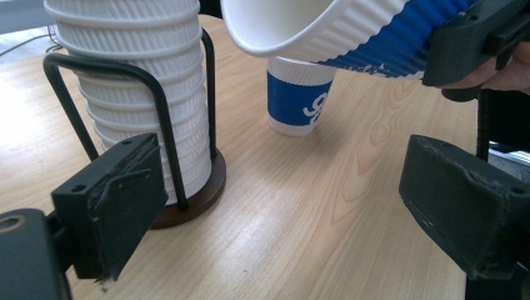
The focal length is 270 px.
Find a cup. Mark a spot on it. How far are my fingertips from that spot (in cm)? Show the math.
Where the fingertips would meet: pixel (289, 155), depth ≈ 11.2 cm
Cup: pixel (299, 79), depth ≈ 25.9 cm
Forward = object depth − fingertip depth = 25.9 − 11.2 = 14.7 cm
Right of the fingertips ≈ 2.3 cm
Down from the fingertips ≈ -7.0 cm
Total distance = √(forward² + right² + down²) = √(14.7² + 2.3² + (-7.0)²) = 16.4 cm
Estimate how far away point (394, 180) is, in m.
0.275
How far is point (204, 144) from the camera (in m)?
0.214
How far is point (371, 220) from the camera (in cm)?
23.4
